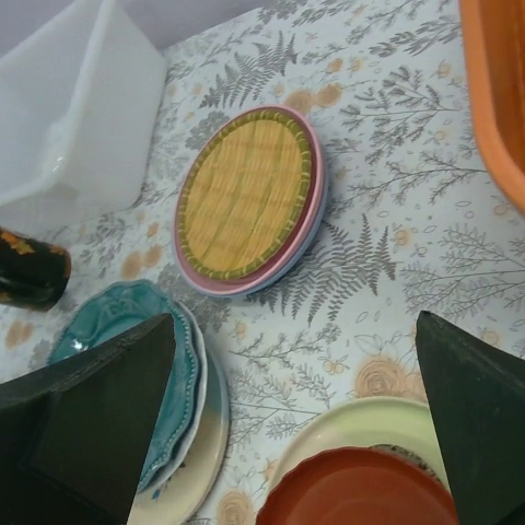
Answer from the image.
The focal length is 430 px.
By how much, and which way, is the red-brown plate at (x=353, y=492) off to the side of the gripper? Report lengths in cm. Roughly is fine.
right: 4

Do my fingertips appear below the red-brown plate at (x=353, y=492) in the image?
no

